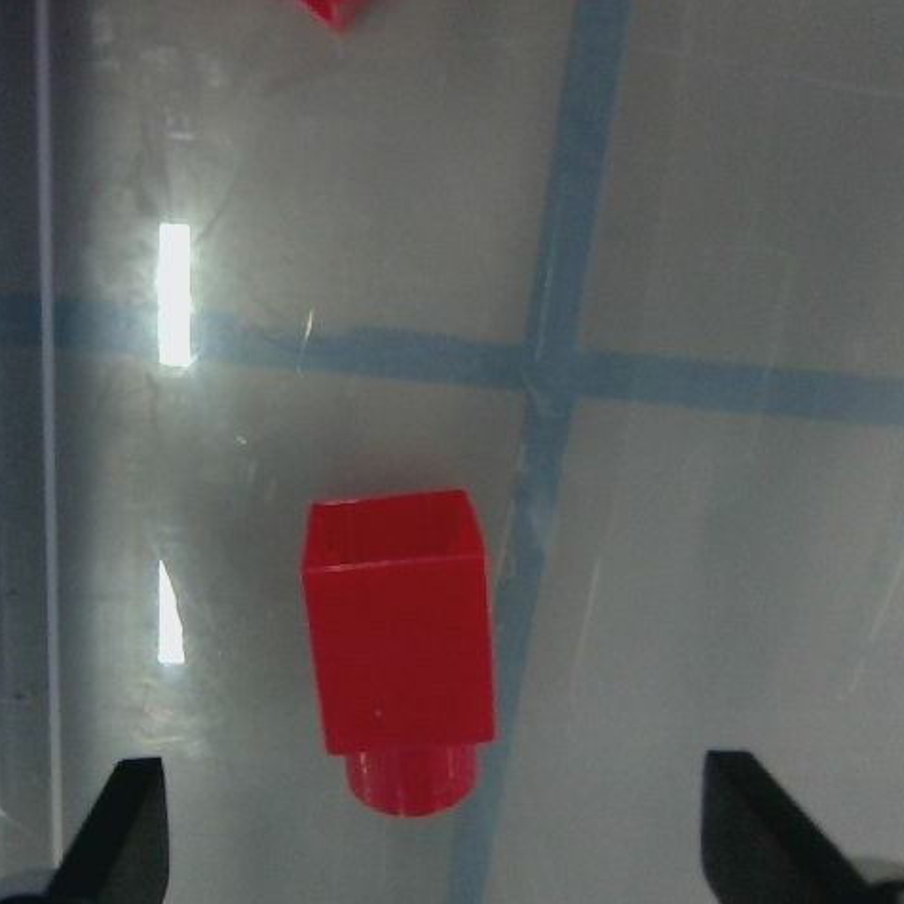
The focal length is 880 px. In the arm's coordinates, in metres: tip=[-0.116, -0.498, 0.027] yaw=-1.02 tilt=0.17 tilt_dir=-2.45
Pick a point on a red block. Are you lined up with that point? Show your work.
Red block: pixel (397, 654)
Going straight down, the gripper lands at: (428, 773)
Offset right in the image ≈ -0.005 m
Offset up in the image ≈ 0.028 m
Image right, in the arm's axes = (cos(yaw), sin(yaw)) = (cos(-1.02), sin(-1.02)) = (0.523, -0.852)
Image up, in the arm's axes = (-sin(yaw), cos(yaw)) = (0.852, 0.523)
Move = offset right × image right + offset up × image up = -0.005 × (0.523, -0.852) + 0.028 × (0.852, 0.523) = (0.021, 0.019) m
Target = tip + move = (-0.116, -0.498) + (0.021, 0.019) = (-0.095, -0.479) m
Distance to move = √(0.021² + 0.019²) = 0.028 m
Lined up (within 0.02 m)? 0.028 ≥ 0.02, so no
